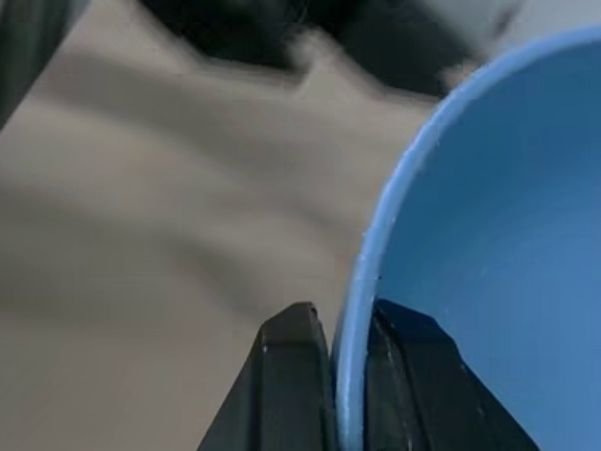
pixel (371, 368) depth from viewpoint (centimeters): 7
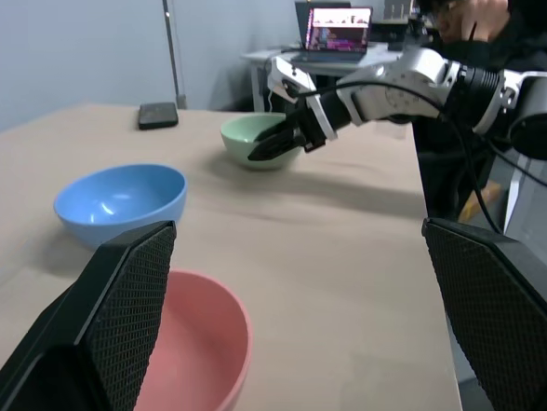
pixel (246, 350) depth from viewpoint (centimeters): 21
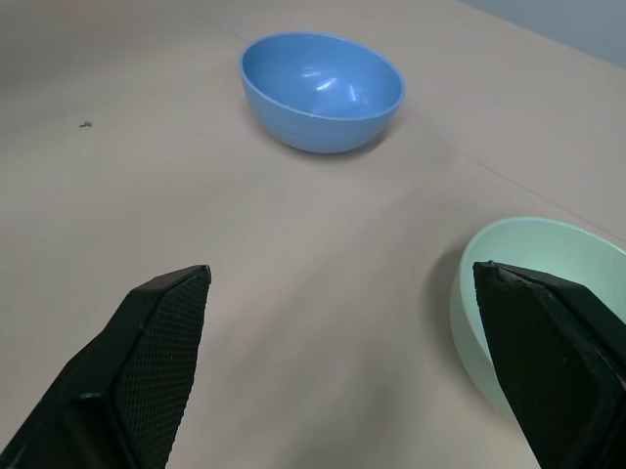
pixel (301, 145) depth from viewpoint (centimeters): 30
